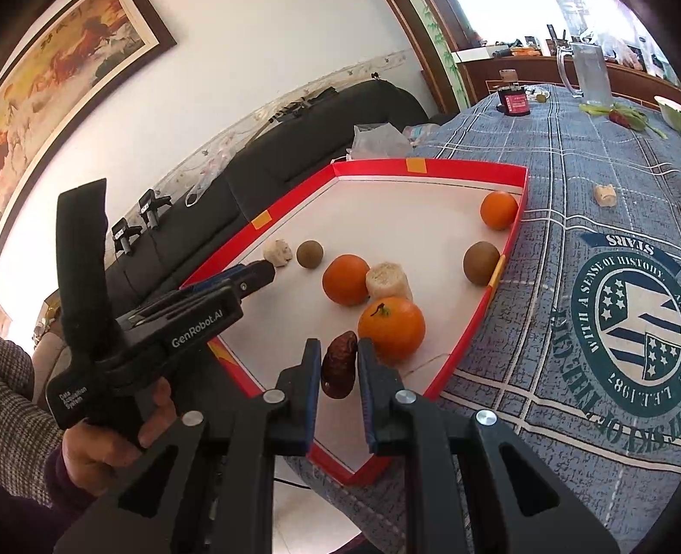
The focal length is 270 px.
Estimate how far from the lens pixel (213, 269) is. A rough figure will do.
27 cm.
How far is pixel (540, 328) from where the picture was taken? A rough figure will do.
11 cm.
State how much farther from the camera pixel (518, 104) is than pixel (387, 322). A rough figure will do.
20 cm.
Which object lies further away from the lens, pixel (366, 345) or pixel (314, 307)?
Pixel (314, 307).
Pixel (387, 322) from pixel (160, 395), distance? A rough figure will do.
13 cm.
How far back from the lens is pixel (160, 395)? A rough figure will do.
12 cm.
